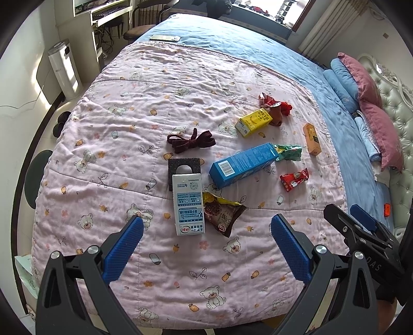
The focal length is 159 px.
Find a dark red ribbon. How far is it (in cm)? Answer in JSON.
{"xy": [191, 140], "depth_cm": 36.3}
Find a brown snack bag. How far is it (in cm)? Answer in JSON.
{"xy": [223, 212], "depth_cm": 30.7}
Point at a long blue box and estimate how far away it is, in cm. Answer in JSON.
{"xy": [244, 165], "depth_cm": 33.8}
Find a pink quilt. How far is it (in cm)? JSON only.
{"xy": [128, 108], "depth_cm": 37.6}
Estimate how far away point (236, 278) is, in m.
0.286
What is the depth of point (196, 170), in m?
0.335
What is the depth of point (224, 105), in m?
0.466
